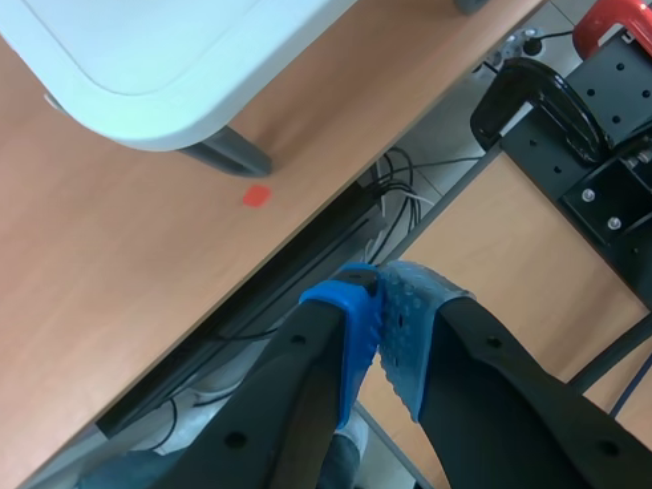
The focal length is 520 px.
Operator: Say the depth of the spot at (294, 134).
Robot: about 19.0 in
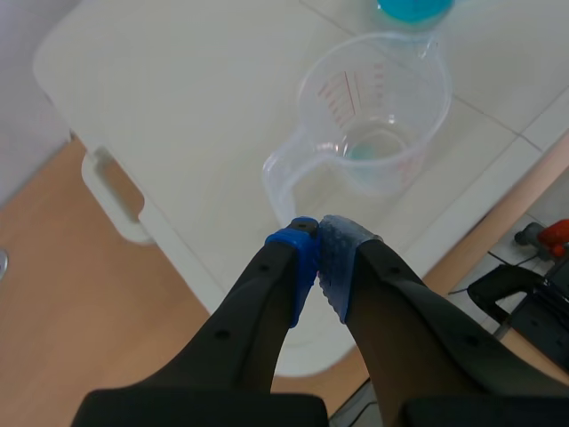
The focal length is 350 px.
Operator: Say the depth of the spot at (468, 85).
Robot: about 11.2 in
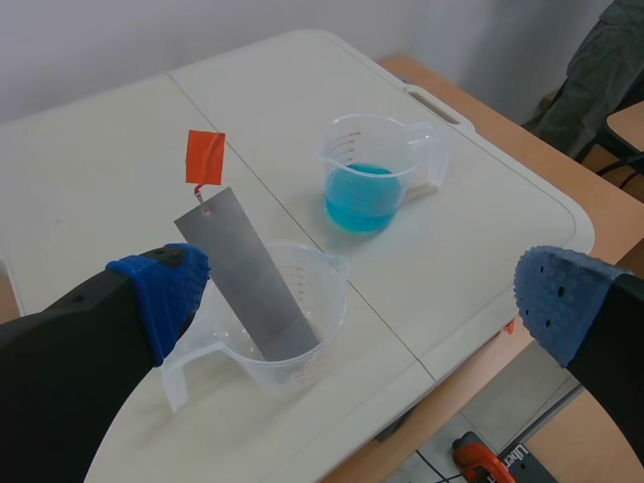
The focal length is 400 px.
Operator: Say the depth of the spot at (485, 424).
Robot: about 46.7 in
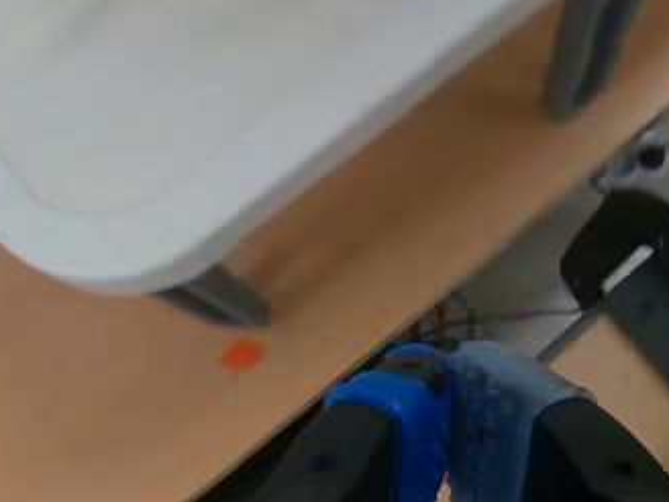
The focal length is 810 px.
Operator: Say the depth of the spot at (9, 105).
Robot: about 11.8 in
